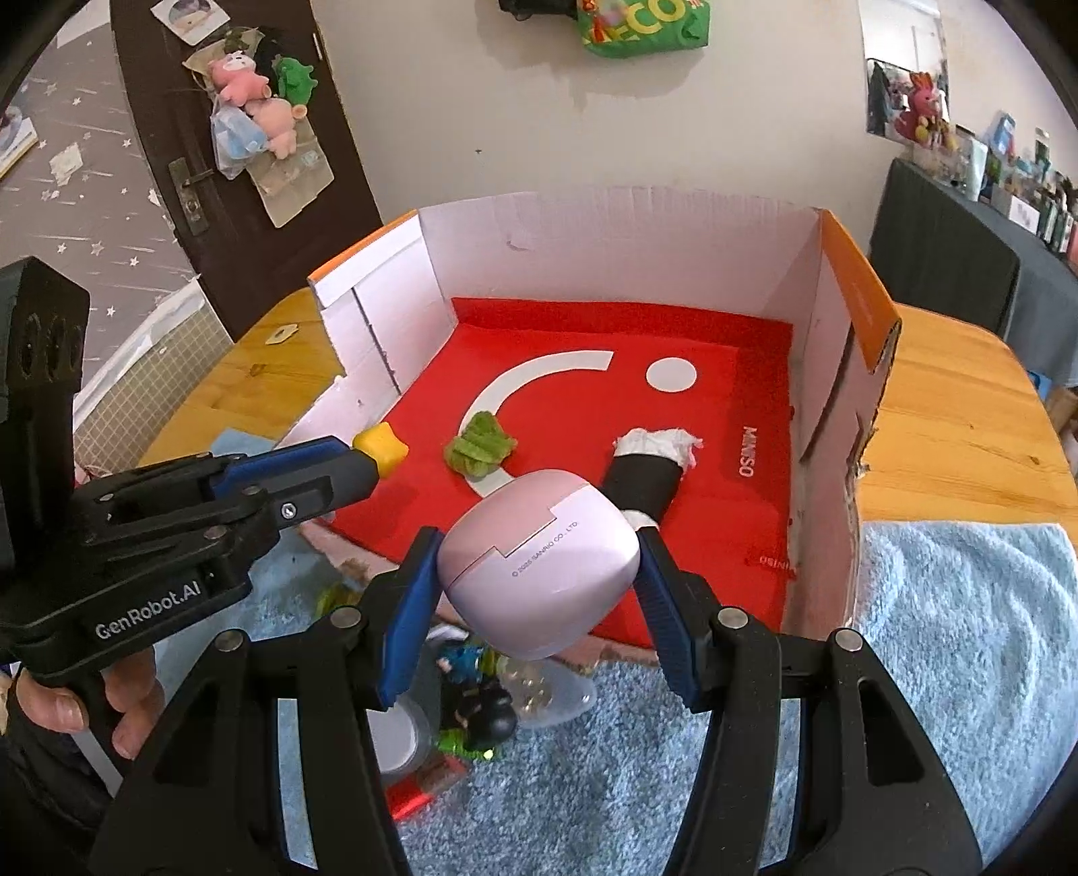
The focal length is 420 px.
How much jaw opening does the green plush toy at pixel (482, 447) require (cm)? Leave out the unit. 3.4
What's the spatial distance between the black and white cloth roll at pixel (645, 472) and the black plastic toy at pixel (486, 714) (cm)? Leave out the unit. 12.1
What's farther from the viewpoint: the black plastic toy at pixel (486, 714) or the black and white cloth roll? black and white cloth roll
